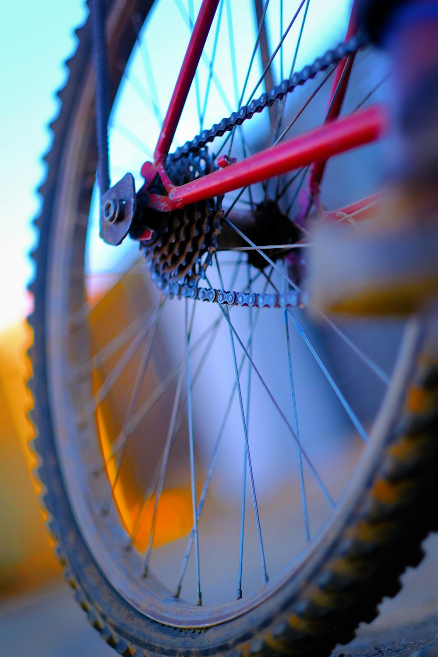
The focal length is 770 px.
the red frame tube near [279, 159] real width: 18 mm.
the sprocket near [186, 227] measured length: 120 mm.
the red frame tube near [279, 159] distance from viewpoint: 505 mm.
